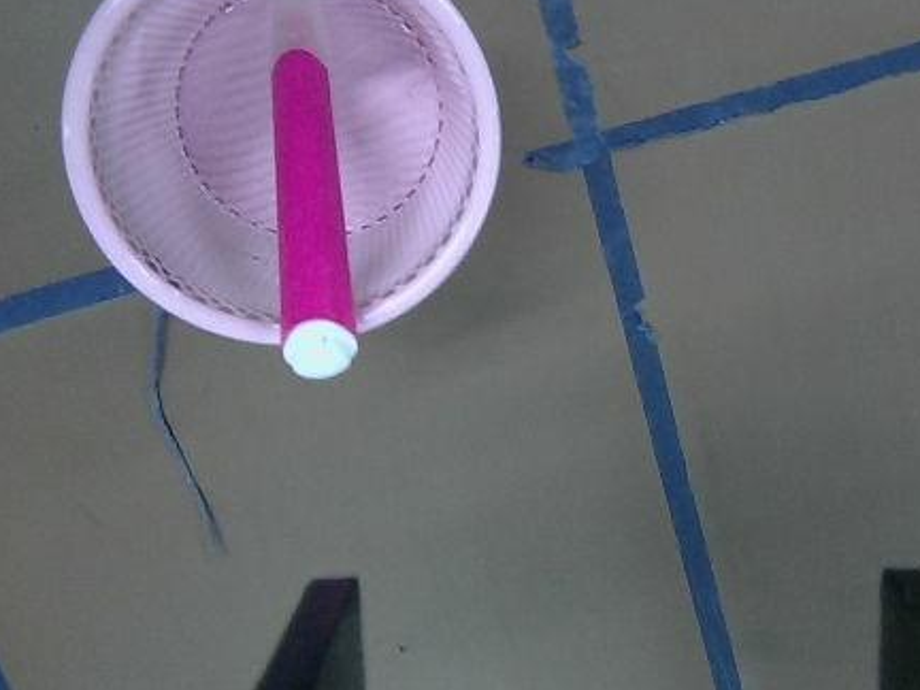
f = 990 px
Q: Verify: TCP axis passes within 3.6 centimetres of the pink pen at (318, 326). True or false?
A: False.
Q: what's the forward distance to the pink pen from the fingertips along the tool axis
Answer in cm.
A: Counting only the direction the gripper points, the pink pen is ahead of the jaw tips by 4.6 centimetres.
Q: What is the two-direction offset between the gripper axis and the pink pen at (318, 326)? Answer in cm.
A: The alignment correction needed for the pink pen at (318, 326) in the gripper frame is 5.8 centimetres to the left and 3.7 centimetres up.
